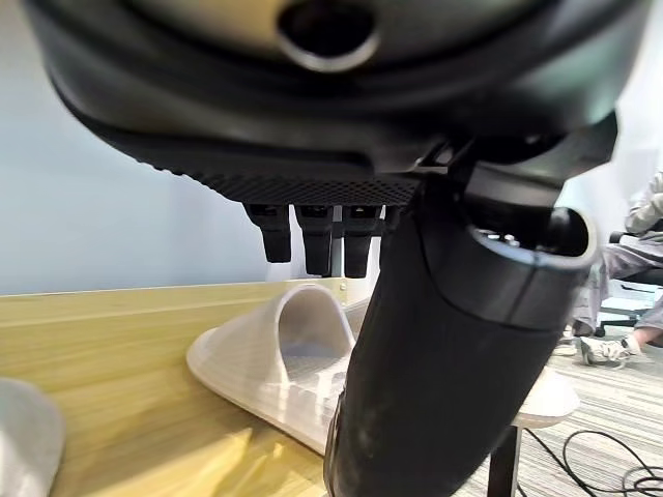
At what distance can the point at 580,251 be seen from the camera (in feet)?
0.188

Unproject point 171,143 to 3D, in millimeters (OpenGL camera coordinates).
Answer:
(-30, 20, -53)

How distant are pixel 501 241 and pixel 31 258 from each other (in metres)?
0.340

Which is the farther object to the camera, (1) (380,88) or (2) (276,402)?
(2) (276,402)

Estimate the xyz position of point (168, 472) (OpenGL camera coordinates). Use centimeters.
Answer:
(-9.6, -11.4, -16.9)

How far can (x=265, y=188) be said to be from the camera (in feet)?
0.261

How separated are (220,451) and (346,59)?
211 mm

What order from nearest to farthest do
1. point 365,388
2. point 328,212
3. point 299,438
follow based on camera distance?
point 365,388, point 328,212, point 299,438

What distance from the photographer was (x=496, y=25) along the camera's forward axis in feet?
0.125

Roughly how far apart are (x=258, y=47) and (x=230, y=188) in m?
0.044

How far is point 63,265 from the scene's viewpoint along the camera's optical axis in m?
0.265

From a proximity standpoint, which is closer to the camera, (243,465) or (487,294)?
(487,294)

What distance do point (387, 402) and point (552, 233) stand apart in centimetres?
4.9

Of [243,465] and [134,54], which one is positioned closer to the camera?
[134,54]

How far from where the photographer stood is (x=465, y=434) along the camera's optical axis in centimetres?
6.8

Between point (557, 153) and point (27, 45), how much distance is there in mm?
354

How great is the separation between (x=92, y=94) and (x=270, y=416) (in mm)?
191

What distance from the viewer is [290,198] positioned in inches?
3.33

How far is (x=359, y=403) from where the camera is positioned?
0.075m

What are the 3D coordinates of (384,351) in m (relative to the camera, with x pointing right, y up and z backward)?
(0.008, -0.020, -0.069)

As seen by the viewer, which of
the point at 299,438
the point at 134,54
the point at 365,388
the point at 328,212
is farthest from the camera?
the point at 299,438

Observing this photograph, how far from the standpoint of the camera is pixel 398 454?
0.072 metres

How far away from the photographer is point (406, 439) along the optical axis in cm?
7.0
